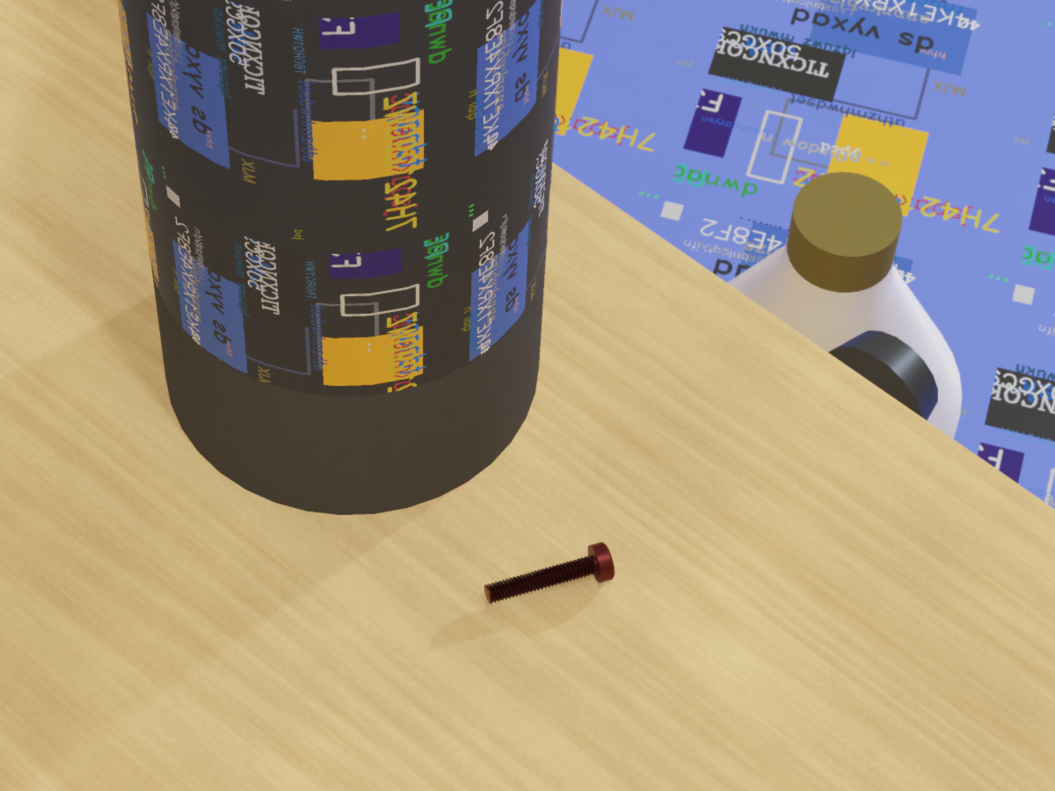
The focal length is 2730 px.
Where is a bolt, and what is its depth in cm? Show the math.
Pixel: (556, 575)
Edge pixels: (486, 593), (612, 559)
Apparent size = √((612 - 486)² + (593 - 559)²) = 131 px
Physical size ≈ 2.5 cm
Depth = focal length · physical size / apparent size = 2730 · 2.5 / 131 = 52.1 cm
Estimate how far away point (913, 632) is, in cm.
52.2
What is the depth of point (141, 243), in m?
0.57
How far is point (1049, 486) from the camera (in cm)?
107.2
